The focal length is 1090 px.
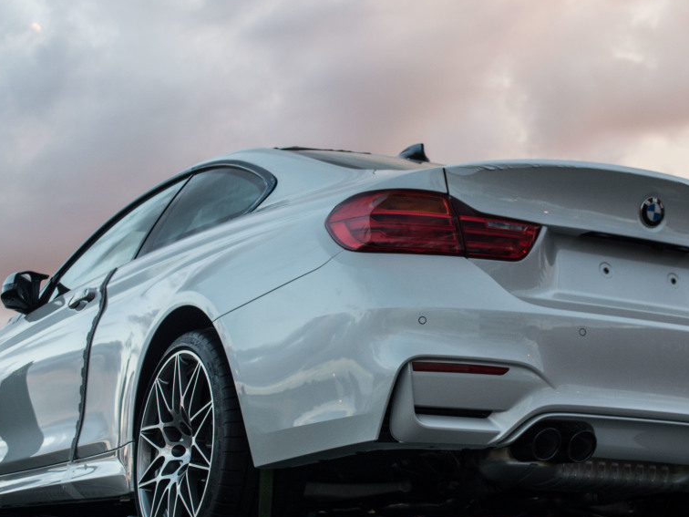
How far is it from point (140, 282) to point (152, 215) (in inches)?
23.4

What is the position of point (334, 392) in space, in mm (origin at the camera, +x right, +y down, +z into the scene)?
(-25, 329, 2672)

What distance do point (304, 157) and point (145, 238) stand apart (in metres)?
1.01

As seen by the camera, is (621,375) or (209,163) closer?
(621,375)

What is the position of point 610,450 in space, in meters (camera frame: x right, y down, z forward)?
(0.67, 0.49, 2.72)

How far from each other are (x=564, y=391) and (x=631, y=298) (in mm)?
402

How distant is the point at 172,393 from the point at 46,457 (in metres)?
1.04

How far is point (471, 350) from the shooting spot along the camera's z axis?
2.60 metres

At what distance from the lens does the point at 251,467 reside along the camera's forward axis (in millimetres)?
2986

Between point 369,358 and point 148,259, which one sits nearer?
point 369,358

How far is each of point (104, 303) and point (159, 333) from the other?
591mm

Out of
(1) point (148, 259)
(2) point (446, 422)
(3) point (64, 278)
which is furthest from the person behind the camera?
(3) point (64, 278)

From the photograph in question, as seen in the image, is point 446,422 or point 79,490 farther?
point 79,490

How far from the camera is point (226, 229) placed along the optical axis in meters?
3.48

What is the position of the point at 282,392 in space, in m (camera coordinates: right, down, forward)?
(-0.16, 0.34, 2.80)

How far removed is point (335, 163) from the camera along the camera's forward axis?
3438mm

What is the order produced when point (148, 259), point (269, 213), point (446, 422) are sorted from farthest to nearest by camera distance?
point (148, 259)
point (269, 213)
point (446, 422)

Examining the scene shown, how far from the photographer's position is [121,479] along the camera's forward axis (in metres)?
3.52

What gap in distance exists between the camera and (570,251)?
290 centimetres

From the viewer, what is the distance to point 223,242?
3.39 meters

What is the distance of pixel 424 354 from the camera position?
8.42 feet

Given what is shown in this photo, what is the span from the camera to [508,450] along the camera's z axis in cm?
267

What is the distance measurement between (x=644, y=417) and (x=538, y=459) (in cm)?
32
